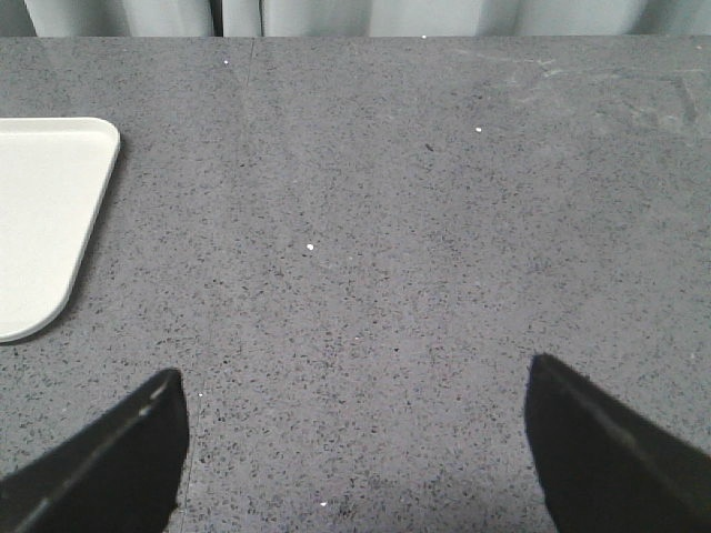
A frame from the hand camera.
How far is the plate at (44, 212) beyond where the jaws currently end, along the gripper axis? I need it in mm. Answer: Something like 305 millimeters.
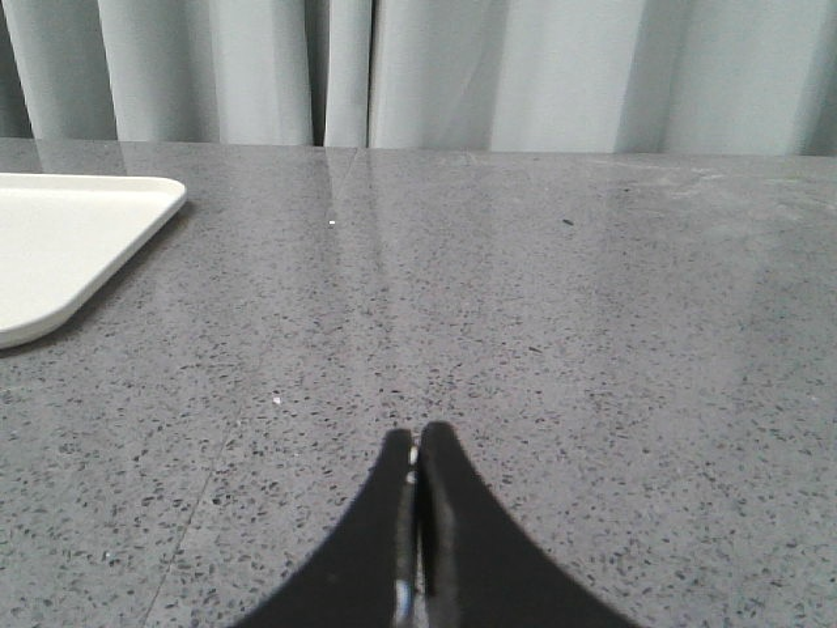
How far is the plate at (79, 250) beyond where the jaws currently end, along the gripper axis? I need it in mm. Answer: Something like 269 millimeters.
